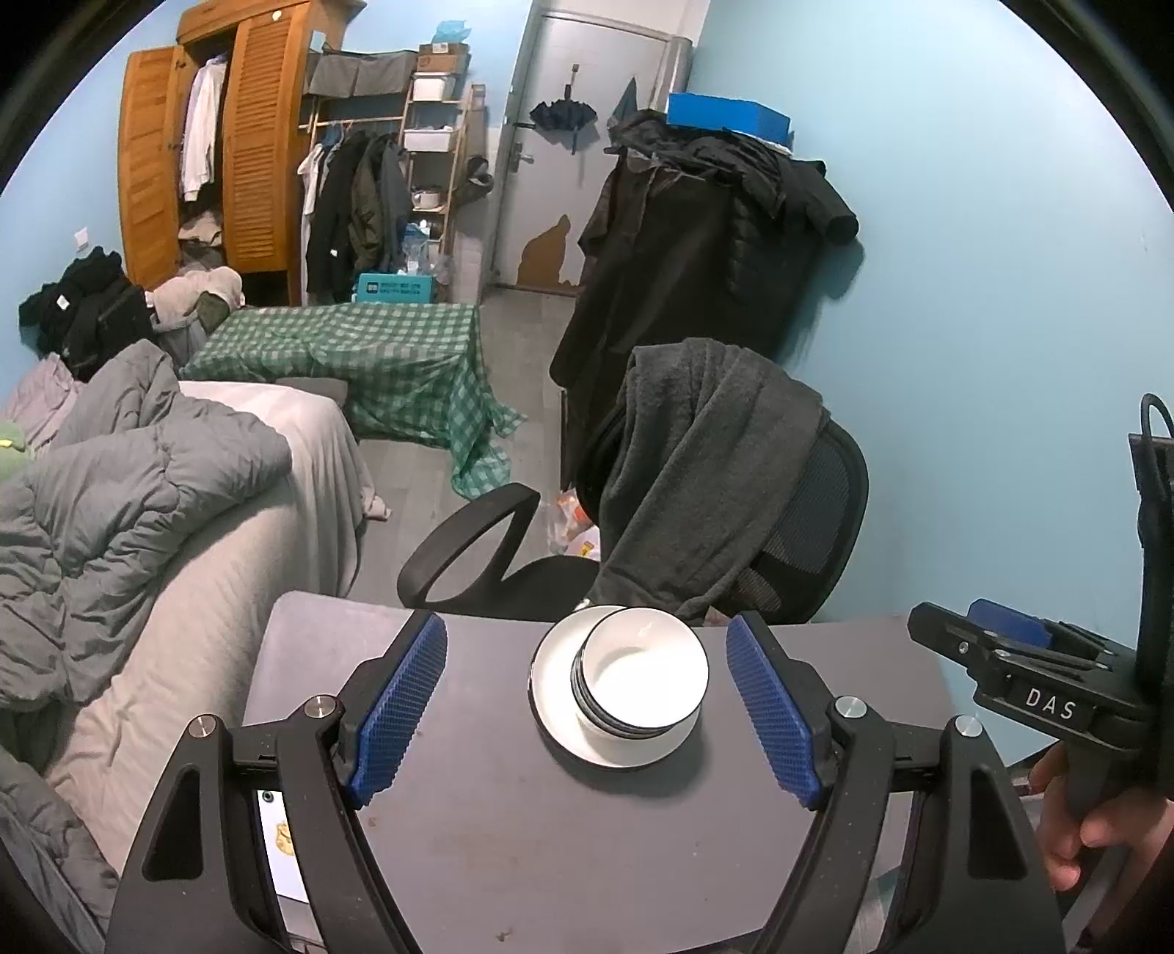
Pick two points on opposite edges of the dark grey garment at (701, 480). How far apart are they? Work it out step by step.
Actual size: about 26.5 cm
Edge pixels: (614, 463), (789, 498)
Apparent size = sqrt((789 - 614)^2 + (498 - 463)^2) = 178 px
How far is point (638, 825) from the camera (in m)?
0.34
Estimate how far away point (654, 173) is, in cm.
77.5
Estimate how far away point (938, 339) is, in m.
0.57
